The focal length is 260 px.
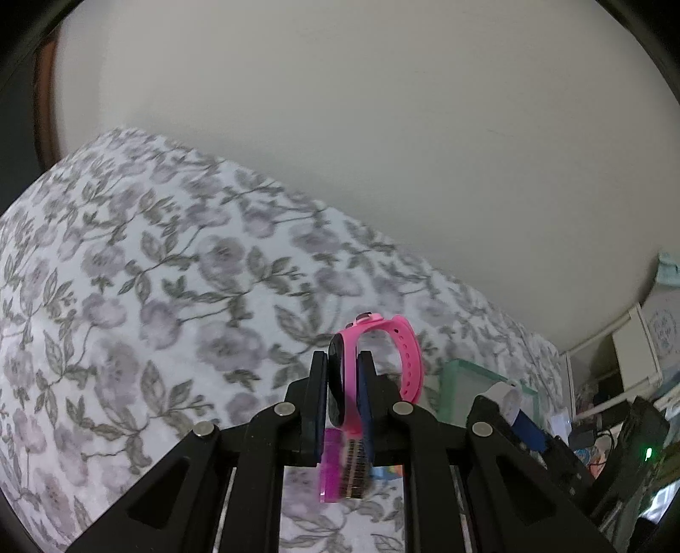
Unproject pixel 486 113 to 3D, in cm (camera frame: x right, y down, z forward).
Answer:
(21.5, -26.0, 26.9)

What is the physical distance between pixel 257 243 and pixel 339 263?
0.118m

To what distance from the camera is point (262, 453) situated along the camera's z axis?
56 millimetres

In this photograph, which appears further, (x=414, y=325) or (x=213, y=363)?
(x=414, y=325)

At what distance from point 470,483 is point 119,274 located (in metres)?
0.358

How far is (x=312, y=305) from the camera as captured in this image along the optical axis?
31.3 cm

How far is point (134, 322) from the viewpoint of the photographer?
217mm

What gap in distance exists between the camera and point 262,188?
0.400 metres

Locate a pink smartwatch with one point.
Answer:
(395, 353)

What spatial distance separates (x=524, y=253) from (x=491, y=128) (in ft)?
0.777

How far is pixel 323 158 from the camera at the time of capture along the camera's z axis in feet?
1.280

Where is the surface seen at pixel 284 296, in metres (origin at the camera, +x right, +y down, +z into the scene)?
(-0.064, 0.005, 0.306)

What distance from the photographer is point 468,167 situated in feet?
1.099

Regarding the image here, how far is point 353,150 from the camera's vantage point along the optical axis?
0.371 m

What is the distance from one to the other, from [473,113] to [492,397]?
0.368 m

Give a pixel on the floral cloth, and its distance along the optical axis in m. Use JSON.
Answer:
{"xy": [169, 297], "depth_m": 0.249}

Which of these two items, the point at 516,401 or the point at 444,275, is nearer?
the point at 516,401

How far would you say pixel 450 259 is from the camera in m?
0.454

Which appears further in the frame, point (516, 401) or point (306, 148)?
point (306, 148)
